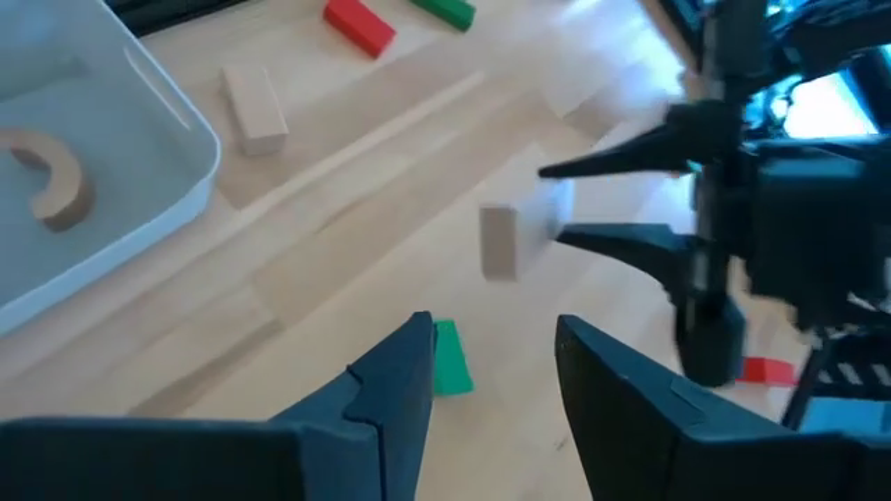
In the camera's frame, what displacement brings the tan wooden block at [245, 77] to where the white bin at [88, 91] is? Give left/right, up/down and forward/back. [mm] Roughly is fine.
Left: 96 millimeters; down: 20 millimeters; back: 28 millimeters
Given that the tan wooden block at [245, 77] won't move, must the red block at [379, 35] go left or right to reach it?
Left
